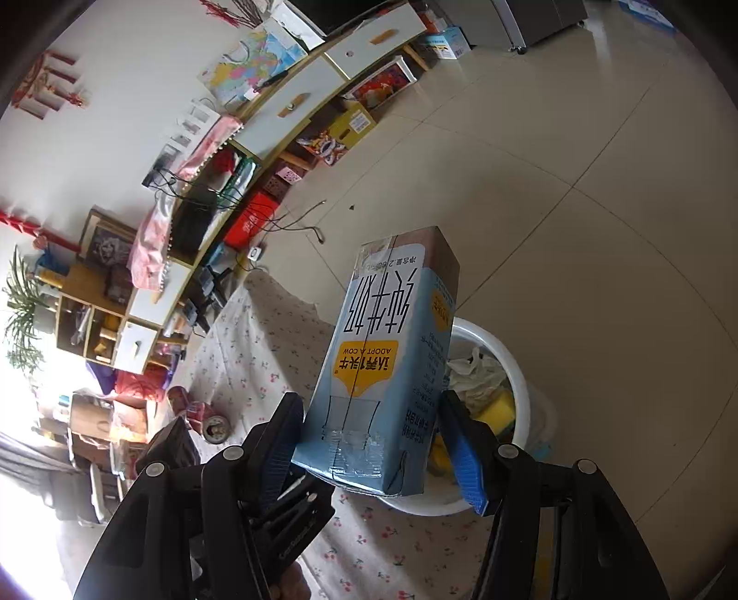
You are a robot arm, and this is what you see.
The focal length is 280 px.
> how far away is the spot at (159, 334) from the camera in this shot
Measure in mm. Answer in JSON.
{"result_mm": 1180}
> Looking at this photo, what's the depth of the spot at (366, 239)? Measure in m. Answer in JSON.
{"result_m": 0.773}
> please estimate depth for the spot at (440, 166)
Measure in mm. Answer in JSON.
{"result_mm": 701}
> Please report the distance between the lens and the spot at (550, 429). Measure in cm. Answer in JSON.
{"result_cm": 32.3}
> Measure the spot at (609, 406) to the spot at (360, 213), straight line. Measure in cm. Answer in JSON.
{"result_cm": 80.4}
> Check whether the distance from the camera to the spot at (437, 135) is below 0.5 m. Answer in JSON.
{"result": false}
